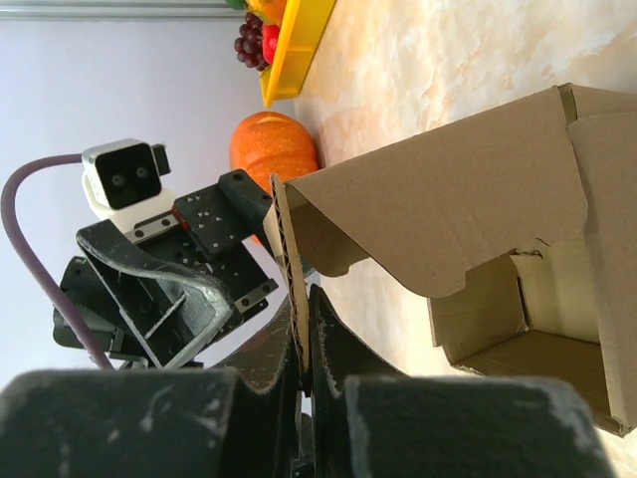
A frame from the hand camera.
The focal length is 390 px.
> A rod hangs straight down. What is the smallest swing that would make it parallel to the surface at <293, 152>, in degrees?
15°.
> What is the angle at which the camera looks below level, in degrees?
14°.
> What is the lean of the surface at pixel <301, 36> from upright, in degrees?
11°.
